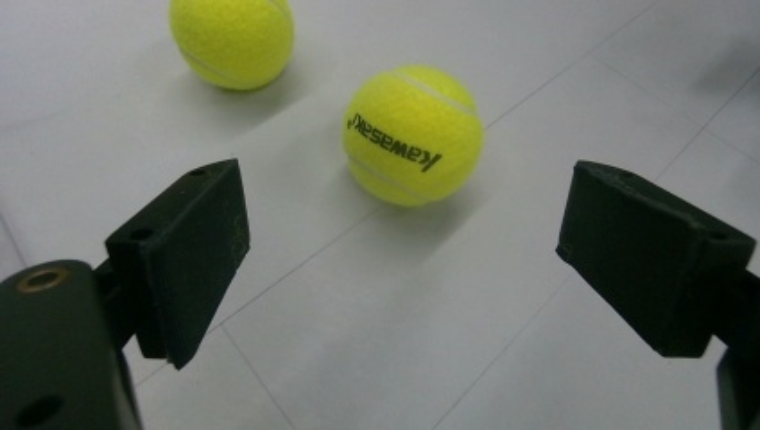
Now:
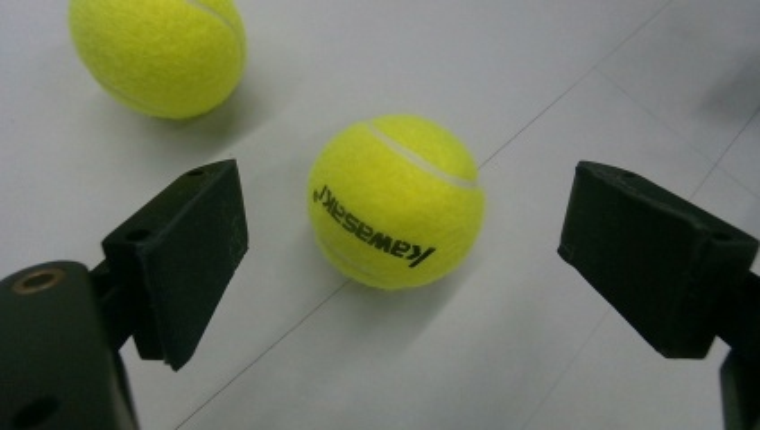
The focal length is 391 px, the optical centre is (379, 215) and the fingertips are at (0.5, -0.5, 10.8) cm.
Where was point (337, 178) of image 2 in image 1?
[365, 105]
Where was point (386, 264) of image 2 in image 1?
[403, 169]
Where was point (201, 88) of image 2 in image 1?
[262, 59]
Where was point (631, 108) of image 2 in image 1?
[623, 84]
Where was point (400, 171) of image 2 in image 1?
[413, 94]
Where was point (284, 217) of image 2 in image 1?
[322, 163]
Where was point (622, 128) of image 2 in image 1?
[615, 99]
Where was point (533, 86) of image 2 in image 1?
[533, 67]
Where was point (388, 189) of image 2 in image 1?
[404, 107]
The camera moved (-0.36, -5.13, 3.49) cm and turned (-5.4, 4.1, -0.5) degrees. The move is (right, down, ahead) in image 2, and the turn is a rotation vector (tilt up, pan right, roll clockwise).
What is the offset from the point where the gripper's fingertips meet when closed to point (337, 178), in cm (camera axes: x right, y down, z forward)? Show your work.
Match in image 1: (365, 105)
Lens distortion: small
With the camera's turn undone = (365, 105) rotated by (5.4, -4.1, 0.5) degrees = (337, 63)
Parallax in y = 63 - 178 = -115 px
Pixels from centre = 63 - 215 = -152 px
Depth = (focal length * move down - pixels from centre * move ahead) / parallax = (391 * (-5.13) - (-152) * 3.49) / (-115) = (-2005.83 - (-530.48)) / (-115) = -1475.35 / (-115) = 12.8 cm
Right of the camera = (x - centre x) * depth / focal length = (337 - 379) * 12.8 / 391 = -1.4 cm
Down from the camera = (y - centre y) * depth / focal length = (178 - 215) * 12.8 / 391 = -1.2 cm
Offset = (right, down, depth) - fingertips = (-1.4, -1.2, 12.8) - (0.5, -0.5, 10.8) = (-1.9, -0.7, 2.0) cm
Between the fingers? no
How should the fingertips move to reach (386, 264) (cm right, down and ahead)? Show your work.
Match in image 1: (403, 169)
Lens distortion: small
With the camera's turn undone = (403, 169) rotated by (5.4, -4.1, 0.5) degrees = (376, 131)
Parallax in y = 131 - 264 = -133 px
Pixels from centre = 131 - 215 = -84 px
Depth = (focal length * move down - pixels from centre * move ahead) / parallax = (391 * (-5.13) - (-84) * 3.49) / (-133) = (-2005.83 - (-293.16)) / (-133) = -1712.67 / (-133) = 12.9 cm
Right of the camera = (x - centre x) * depth / focal length = (386 - 379) * 12.9 / 391 = 0.2 cm
Down from the camera = (y - centre y) * depth / focal length = (264 - 215) * 12.9 / 391 = 1.6 cm
Offset = (right, down, depth) - fingertips = (0.2, 1.6, 12.9) - (0.5, -0.5, 10.8) = (-0.3, 2.1, 2.1) cm
Between the fingers? no
